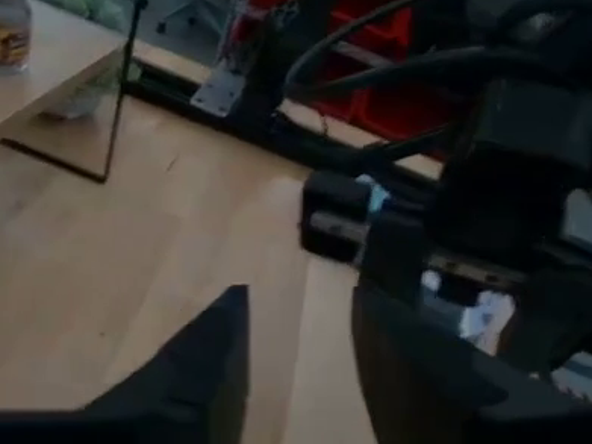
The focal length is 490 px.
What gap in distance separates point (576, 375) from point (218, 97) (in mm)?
1905

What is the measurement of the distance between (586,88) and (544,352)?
11.7 centimetres

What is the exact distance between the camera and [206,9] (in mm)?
2892

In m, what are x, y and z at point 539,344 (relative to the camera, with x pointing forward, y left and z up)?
(0.209, -0.100, -0.051)

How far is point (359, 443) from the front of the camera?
1.165 ft

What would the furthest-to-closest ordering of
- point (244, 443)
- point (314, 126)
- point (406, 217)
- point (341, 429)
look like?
point (314, 126) > point (341, 429) > point (244, 443) > point (406, 217)

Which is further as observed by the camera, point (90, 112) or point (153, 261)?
point (90, 112)

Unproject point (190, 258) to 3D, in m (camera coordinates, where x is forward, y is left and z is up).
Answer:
(0.431, 0.095, -0.032)

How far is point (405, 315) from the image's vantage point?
0.300 feet

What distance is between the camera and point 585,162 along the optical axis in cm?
19.6

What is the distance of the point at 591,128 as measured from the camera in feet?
0.66

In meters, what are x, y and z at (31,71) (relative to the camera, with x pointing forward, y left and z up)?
(0.292, 0.165, 0.093)

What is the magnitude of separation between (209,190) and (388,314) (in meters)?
0.45

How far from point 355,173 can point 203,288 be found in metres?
0.30

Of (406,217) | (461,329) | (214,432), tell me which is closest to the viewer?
(214,432)

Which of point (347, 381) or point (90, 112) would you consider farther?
point (90, 112)

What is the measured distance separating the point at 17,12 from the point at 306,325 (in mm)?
310

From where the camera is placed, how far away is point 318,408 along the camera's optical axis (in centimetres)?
36.4

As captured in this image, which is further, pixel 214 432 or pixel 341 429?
pixel 341 429

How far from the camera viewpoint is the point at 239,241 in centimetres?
47.4

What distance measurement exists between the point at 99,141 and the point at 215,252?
18.5 cm

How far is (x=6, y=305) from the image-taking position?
32.3 centimetres

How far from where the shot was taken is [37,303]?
333 millimetres
